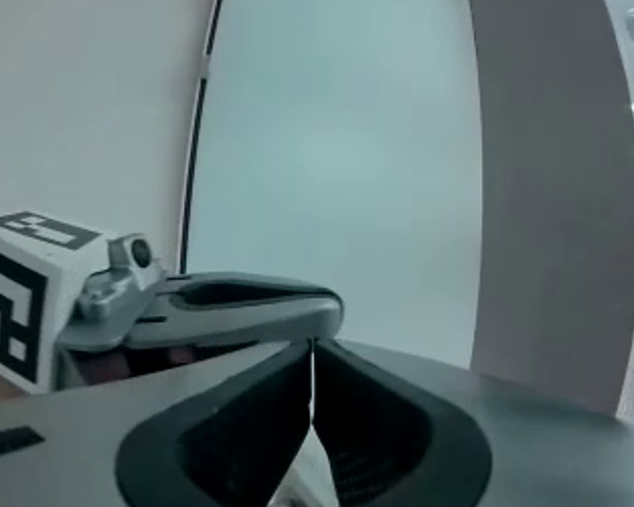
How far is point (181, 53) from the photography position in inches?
18.53

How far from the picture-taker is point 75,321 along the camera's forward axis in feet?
0.452

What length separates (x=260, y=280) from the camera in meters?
0.187

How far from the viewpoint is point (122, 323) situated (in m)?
0.144

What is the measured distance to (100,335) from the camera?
134mm

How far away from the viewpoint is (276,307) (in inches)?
6.32

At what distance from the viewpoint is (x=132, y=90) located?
1.476 ft

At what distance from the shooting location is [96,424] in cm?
6.0

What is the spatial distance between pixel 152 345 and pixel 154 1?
62.7cm

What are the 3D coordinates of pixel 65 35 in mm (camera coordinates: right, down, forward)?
(-452, -364, 361)

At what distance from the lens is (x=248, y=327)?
150mm

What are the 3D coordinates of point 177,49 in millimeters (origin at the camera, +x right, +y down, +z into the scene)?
(-268, -375, 465)

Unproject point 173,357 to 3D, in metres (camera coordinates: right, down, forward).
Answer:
(-0.070, 0.053, 0.143)

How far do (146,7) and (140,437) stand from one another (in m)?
0.670
